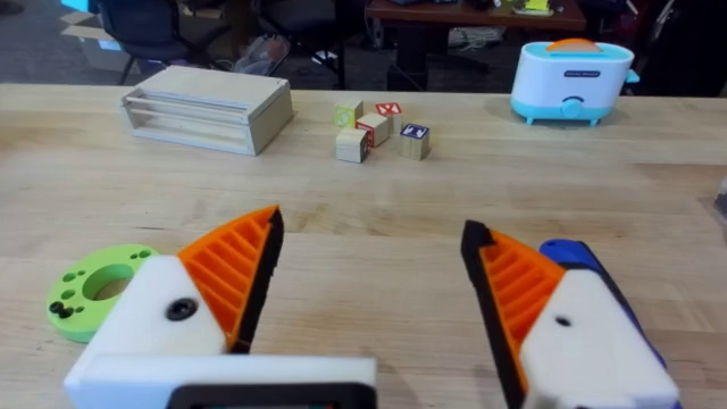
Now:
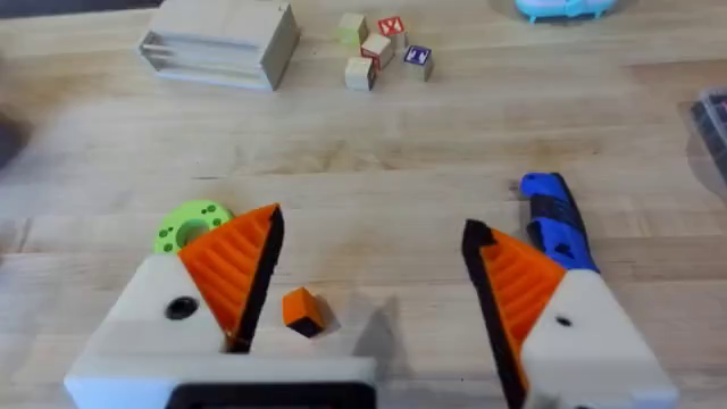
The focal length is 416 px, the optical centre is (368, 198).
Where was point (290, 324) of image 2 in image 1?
hidden
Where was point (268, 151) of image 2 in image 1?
[235, 207]
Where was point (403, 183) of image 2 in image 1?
[393, 250]
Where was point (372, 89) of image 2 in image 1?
[363, 161]
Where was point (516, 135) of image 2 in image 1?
[524, 213]
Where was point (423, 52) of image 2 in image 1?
[420, 129]
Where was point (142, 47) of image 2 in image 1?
[125, 99]
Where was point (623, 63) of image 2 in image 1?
[628, 160]
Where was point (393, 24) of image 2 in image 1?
[391, 107]
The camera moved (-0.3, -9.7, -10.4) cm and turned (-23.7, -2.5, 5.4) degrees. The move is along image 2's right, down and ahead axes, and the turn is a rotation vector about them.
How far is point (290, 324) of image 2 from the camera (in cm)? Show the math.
Match in image 1: hidden, so can't triangulate
Depth by eye ≈ 35.6 cm
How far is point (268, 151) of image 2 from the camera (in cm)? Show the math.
Match in image 1: (235, 207)
Lens distortion: small
Corrected for the turn = (235, 207) rotated by (23.7, 2.5, -5.4) degrees = (239, 40)
Parallax in y = 40 - 151 = -111 px
Pixels from centre = 40 - 198 = -158 px
Depth = (focal length × move down - pixels from centre × move ahead) / parallax = (416 × (-9.7) - (-158) × (-10.4)) / (-111) = (-4035.2 - 1643.2) / (-111) = -5678.4 / (-111) = 51.2 cm
